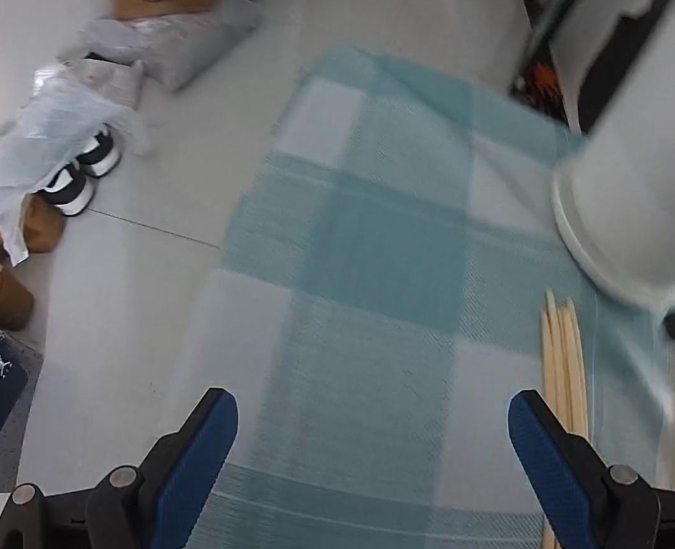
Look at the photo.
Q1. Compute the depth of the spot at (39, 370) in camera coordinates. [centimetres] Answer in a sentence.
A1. The estimated depth of the spot at (39, 370) from the camera is 48.9 centimetres.

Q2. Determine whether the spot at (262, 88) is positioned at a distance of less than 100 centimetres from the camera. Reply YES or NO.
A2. YES.

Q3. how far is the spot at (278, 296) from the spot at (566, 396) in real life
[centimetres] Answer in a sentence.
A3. The distance separating the spot at (566, 396) and the spot at (278, 296) is roughly 14.2 centimetres.

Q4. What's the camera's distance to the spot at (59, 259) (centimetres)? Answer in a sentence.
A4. The estimated depth of the spot at (59, 259) from the camera is 57.7 centimetres.

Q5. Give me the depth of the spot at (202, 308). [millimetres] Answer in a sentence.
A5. Relative to the camera, the spot at (202, 308) sits at a depth of 153 millimetres.

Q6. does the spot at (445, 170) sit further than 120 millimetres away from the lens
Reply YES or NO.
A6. YES.

